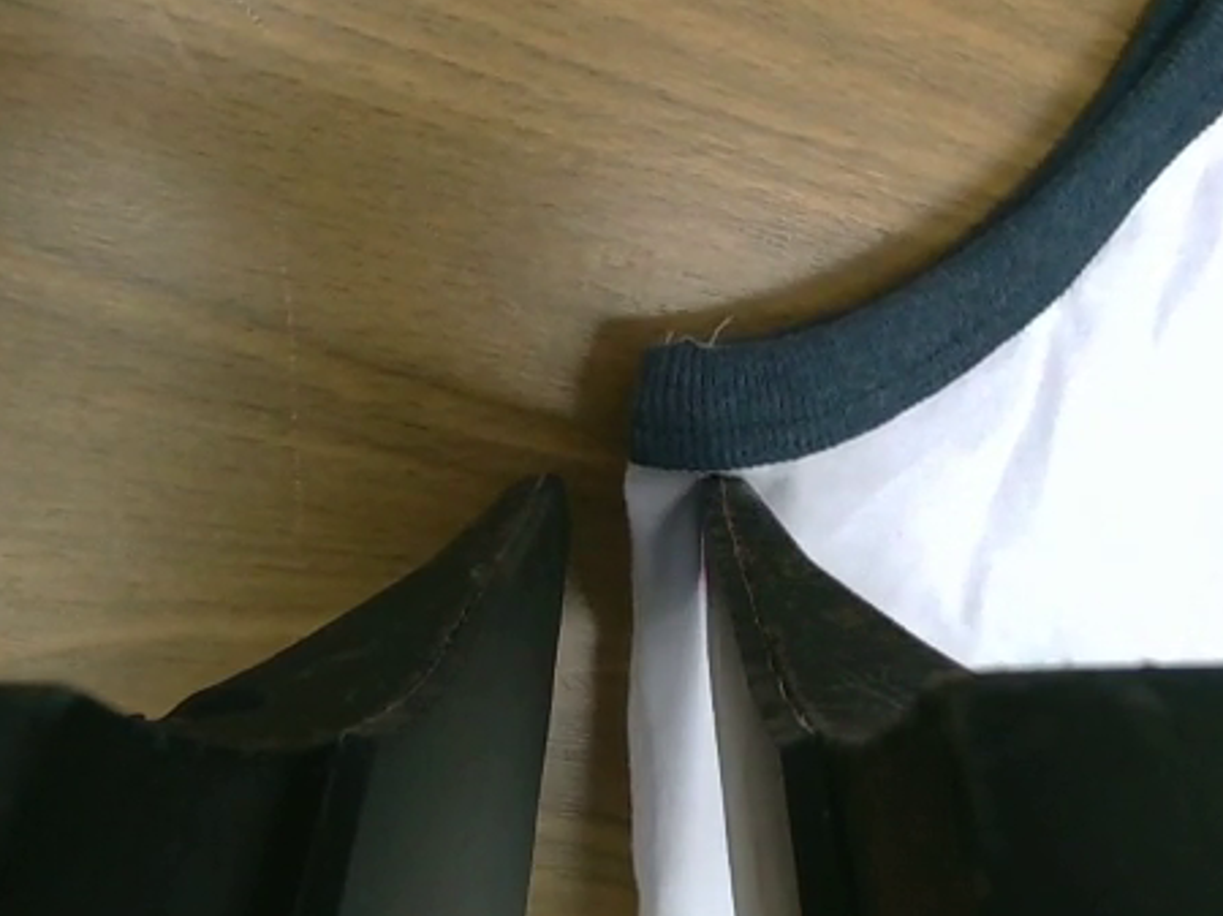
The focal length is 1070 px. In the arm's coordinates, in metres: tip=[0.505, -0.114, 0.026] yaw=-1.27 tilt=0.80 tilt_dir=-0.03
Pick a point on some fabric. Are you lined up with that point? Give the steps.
Fabric: at (1199, 411)
Going straight down, the gripper lands at: (624, 488)
Error right in the image ≈ 0.104 m
Error up in the image ≈ 0.004 m
Image right, in the arm's axes = (cos(yaw), sin(yaw)) = (cos(-1.27), sin(-1.27)) = (0.296, -0.955)
Image up, in the arm's axes = (-sin(yaw), cos(yaw)) = (0.955, 0.296)
Move = error right * image right + error up * image up = 0.104 * (0.296, -0.955) + 0.004 * (0.955, 0.296) = (0.035, -0.098) m
Target = tip + move = (0.505, -0.114) + (0.035, -0.098) = (0.540, -0.212) m
Length of the move = sqrt(0.035^2 + (-0.098)^2) = 0.104 m
Lined up (within 0.02 m)? 0.104 >= 0.02, so no
